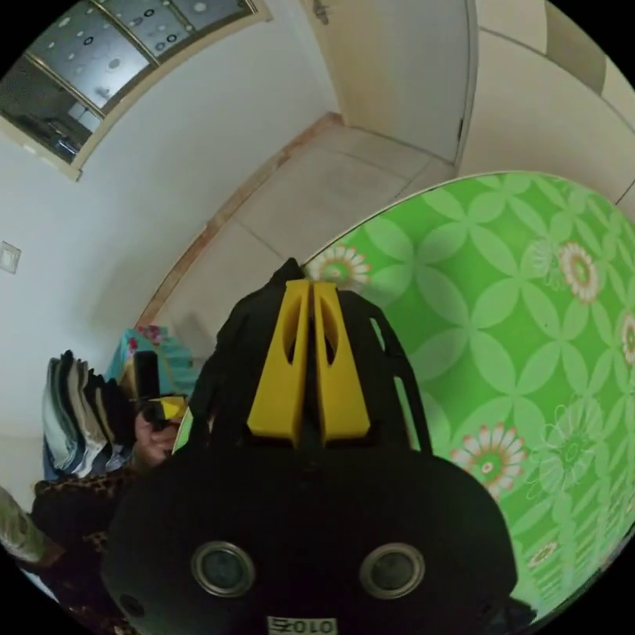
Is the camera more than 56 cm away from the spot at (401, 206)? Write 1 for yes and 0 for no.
0
